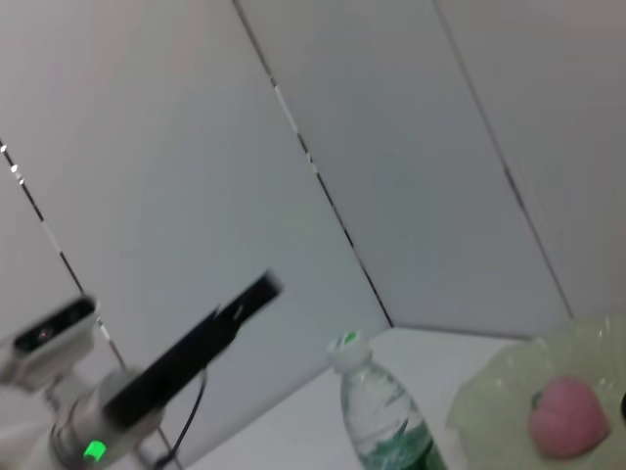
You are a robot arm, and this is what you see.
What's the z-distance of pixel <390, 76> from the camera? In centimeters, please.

71.4 cm

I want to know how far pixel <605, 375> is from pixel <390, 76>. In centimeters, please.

40.0 cm

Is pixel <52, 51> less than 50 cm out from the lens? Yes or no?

No

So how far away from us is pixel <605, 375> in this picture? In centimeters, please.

55.1 cm

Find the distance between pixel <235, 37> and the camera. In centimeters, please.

93.8 cm

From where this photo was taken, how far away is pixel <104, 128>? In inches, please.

33.9 in

